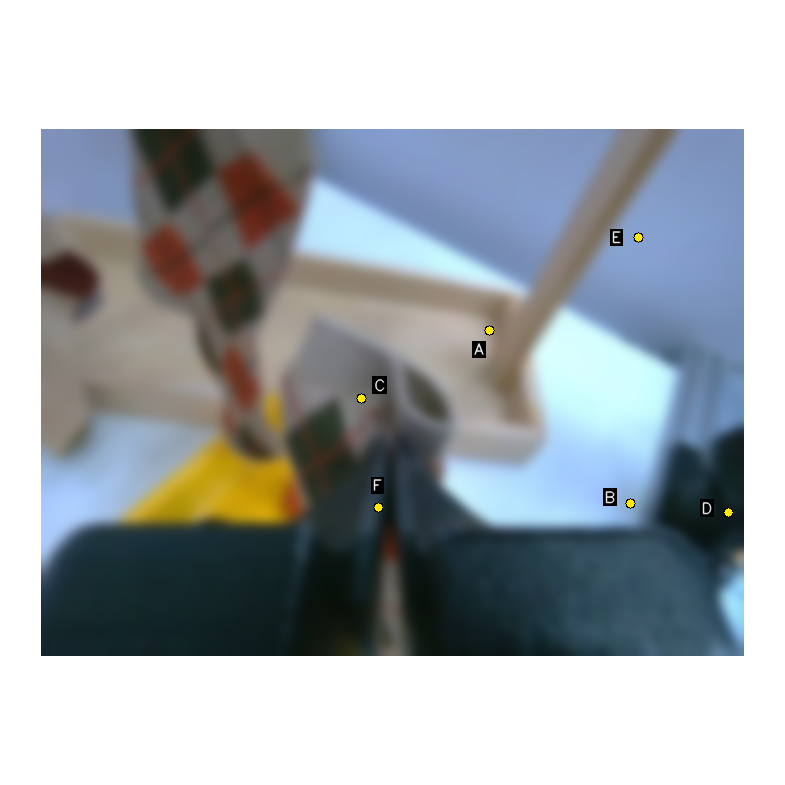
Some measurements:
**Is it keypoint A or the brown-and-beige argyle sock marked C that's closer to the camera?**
the brown-and-beige argyle sock marked C

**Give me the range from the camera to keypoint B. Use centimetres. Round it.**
47 cm

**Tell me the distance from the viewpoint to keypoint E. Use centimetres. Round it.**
60 cm

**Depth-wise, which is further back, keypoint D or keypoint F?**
keypoint D

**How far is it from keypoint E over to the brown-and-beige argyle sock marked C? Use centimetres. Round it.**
61 cm

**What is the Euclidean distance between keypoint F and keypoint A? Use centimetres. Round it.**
53 cm

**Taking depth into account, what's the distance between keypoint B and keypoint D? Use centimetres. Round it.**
9 cm

